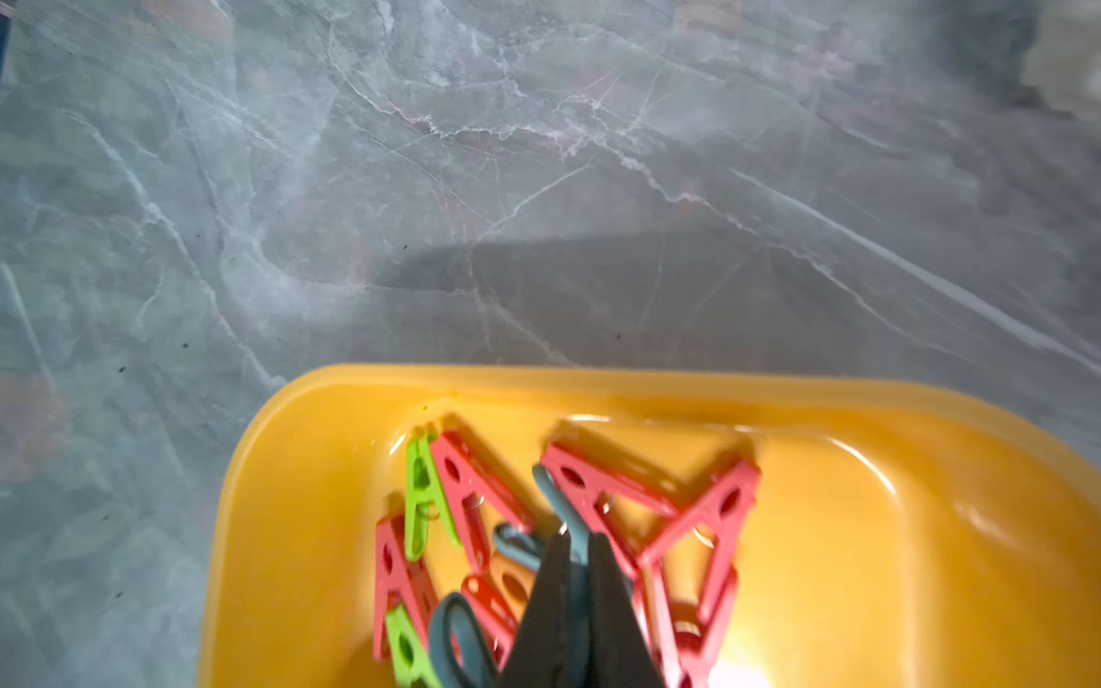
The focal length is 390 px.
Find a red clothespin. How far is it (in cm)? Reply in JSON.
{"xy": [403, 583], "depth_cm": 16.2}
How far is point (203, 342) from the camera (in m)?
0.227
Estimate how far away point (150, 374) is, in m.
0.235
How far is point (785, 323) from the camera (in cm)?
15.2
